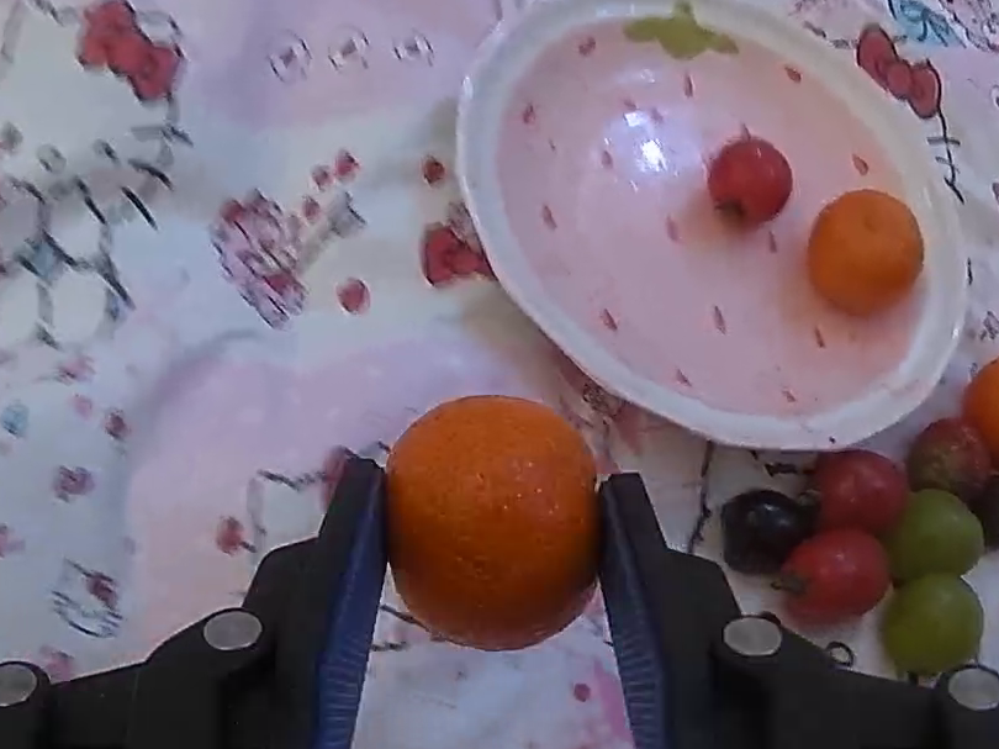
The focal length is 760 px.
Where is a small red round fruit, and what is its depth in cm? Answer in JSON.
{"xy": [748, 177], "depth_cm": 25.4}
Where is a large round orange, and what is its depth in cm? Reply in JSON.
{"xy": [492, 538], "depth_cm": 10.6}
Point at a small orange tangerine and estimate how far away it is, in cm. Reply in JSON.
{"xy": [865, 251], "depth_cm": 23.9}
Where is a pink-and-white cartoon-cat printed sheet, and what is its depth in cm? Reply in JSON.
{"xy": [116, 199], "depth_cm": 22.2}
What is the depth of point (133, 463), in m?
0.177
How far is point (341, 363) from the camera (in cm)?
21.0
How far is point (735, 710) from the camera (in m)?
0.069
